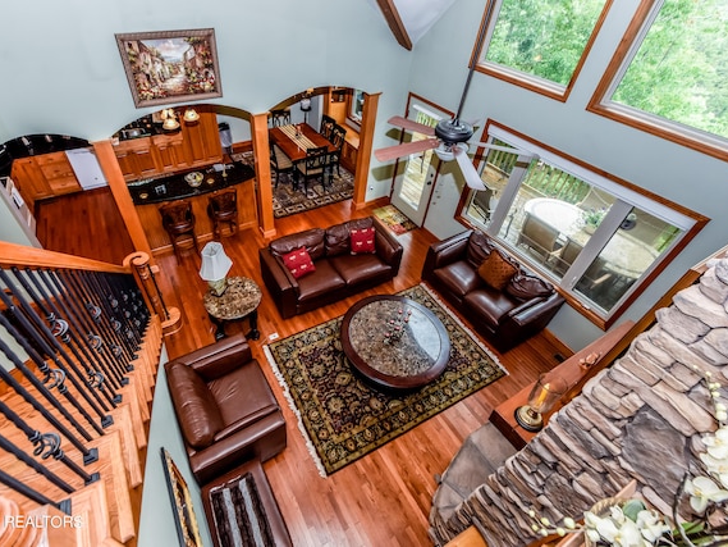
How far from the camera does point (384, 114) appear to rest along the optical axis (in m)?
6.56

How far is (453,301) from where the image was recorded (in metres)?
5.49

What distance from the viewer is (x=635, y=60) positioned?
3.58 meters

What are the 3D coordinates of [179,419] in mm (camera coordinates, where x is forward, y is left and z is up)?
(3122, 1561, -1242)

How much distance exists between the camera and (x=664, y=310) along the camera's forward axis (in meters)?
1.46

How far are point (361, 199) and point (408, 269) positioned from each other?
84.6 inches

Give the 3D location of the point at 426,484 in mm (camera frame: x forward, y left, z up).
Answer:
(3721, -660, -2200)

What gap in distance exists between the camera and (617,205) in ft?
13.3

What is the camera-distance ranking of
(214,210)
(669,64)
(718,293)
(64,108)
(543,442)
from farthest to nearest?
(214,210) → (64,108) → (669,64) → (543,442) → (718,293)

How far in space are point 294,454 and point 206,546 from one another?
1.22 meters

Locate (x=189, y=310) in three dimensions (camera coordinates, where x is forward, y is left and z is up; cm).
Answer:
(525, 248, -53)

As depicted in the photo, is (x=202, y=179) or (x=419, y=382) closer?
(x=419, y=382)

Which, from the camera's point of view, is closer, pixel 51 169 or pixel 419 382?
pixel 419 382

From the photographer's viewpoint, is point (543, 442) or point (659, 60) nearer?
point (543, 442)

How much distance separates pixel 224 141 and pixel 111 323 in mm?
7760

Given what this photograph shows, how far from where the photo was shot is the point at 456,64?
523 centimetres

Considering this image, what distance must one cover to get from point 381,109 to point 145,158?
513 cm

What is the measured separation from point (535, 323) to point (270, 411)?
3.54 meters

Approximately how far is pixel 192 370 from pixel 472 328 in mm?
3728

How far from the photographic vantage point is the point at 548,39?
424 cm

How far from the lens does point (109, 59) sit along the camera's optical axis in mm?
4090

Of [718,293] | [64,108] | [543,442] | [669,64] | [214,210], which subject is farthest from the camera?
[214,210]

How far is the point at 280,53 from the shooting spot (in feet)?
16.5
